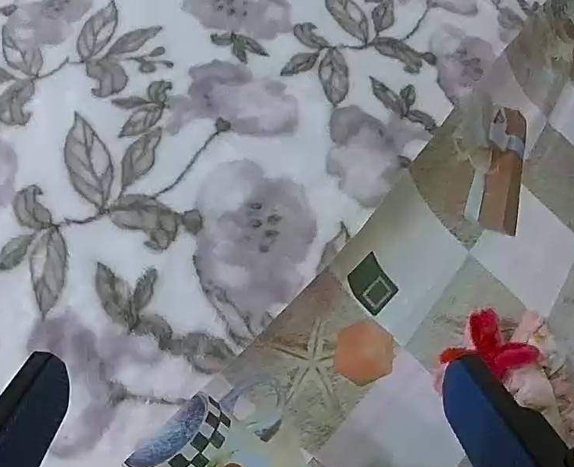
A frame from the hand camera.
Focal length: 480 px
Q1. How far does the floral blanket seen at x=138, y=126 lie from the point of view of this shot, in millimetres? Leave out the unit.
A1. 246

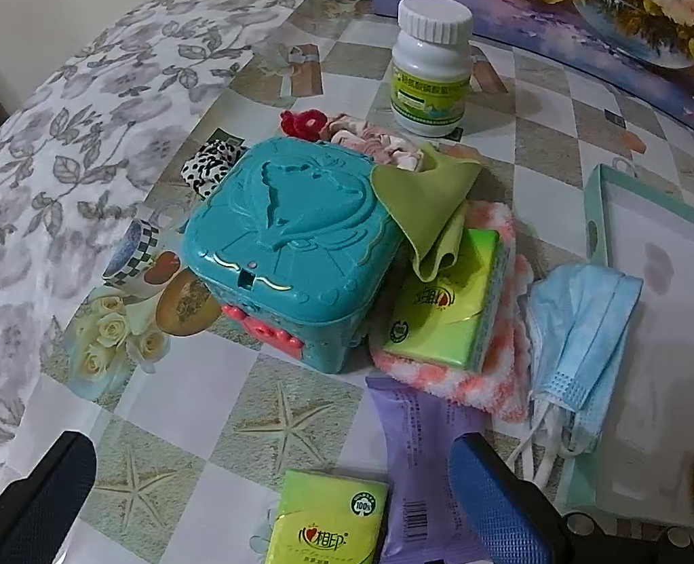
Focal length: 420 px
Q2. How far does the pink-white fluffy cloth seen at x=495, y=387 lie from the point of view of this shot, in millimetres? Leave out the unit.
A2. 188

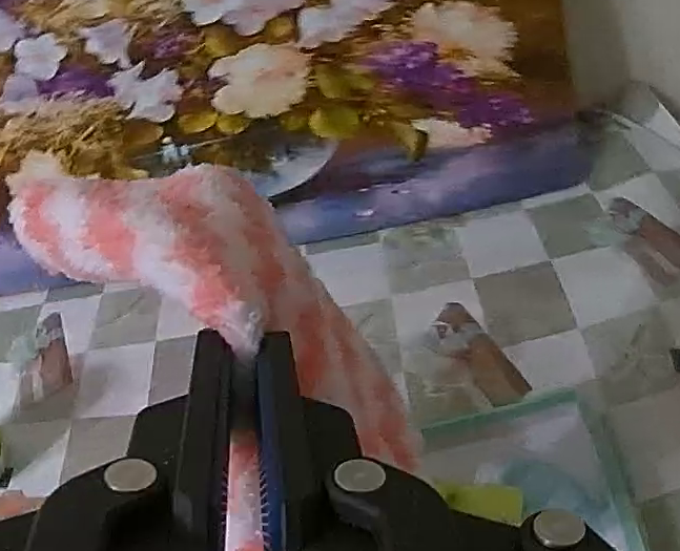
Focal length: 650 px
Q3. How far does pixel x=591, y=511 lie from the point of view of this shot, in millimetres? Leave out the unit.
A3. 323

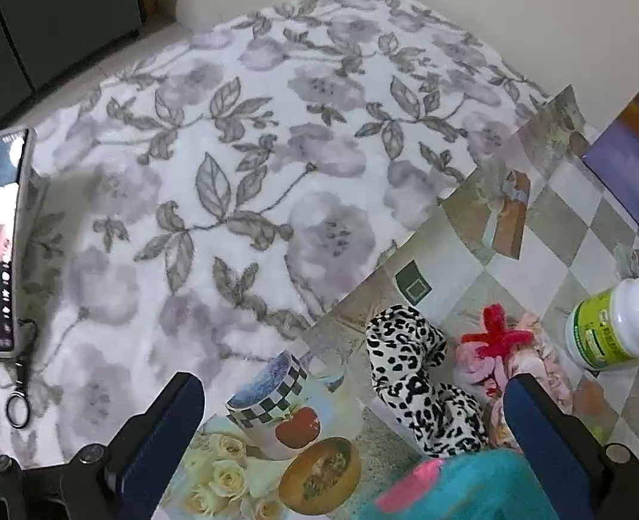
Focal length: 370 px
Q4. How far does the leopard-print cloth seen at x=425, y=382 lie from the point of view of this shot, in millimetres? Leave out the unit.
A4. 170

